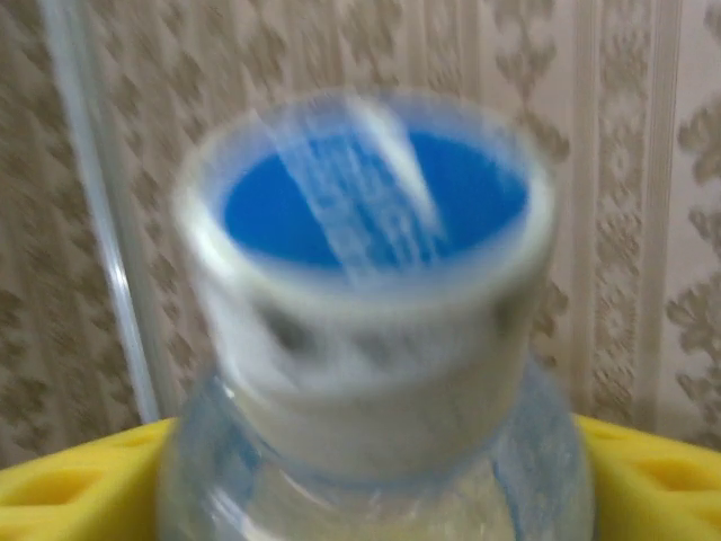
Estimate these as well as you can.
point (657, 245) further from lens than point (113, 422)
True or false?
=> False
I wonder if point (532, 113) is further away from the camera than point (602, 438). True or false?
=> True
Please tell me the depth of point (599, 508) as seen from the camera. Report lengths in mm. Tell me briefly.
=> Roughly 73 mm.
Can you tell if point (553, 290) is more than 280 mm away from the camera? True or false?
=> True
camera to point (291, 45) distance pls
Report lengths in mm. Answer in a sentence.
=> The depth is 472 mm.
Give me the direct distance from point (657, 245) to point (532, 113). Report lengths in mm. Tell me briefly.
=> About 145 mm, straight-line.
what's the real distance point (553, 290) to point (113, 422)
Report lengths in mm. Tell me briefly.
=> ~735 mm
